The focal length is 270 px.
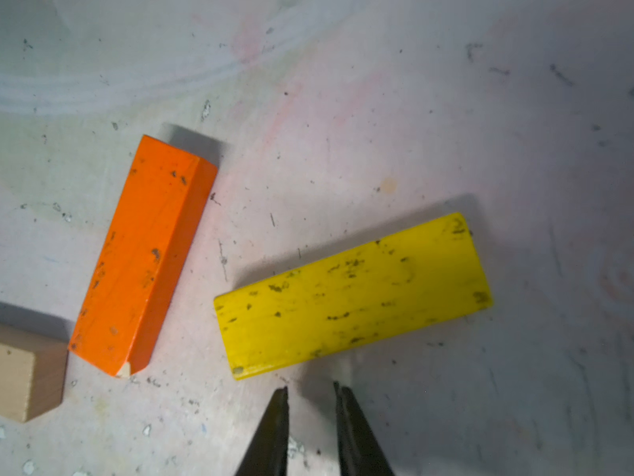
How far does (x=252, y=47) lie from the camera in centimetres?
11.8

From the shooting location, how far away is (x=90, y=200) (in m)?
0.128

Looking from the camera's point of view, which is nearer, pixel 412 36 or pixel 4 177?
pixel 412 36

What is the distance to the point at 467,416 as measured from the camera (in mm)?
95

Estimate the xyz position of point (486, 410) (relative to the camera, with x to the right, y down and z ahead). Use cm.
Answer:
(5.9, 5.6, 9.4)

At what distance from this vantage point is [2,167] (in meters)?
0.139

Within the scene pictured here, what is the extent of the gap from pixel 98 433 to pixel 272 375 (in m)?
0.092

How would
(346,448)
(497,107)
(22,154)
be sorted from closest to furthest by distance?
(346,448)
(497,107)
(22,154)

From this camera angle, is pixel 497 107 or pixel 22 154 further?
pixel 22 154

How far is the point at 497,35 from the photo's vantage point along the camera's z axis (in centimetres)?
10.3

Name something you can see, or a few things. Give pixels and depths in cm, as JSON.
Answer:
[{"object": "loose yellow block", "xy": [353, 294], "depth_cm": 9.0}]

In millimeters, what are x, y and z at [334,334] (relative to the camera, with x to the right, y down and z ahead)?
(6, 31, 90)

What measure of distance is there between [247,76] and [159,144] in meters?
0.046

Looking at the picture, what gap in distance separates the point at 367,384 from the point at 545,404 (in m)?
0.059

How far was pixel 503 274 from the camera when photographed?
9.6 centimetres

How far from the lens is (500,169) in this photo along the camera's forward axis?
3.88 inches

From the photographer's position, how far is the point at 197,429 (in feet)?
0.359

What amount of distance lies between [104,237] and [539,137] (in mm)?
185
